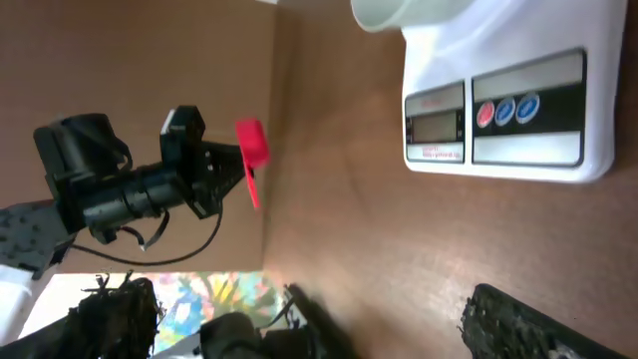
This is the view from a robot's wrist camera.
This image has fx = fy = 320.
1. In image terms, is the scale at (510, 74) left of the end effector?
No
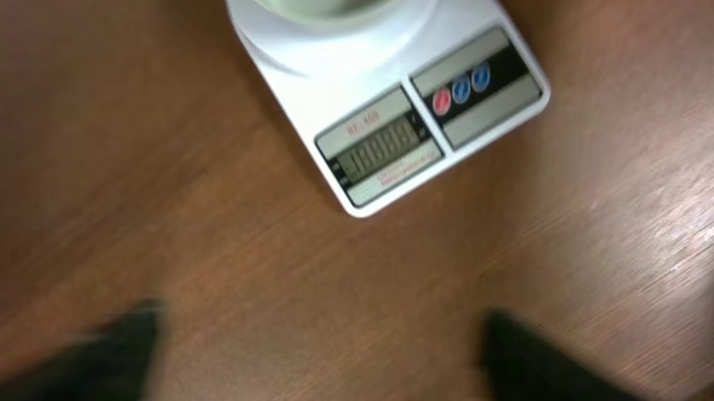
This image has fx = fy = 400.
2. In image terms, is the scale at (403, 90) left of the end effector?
No
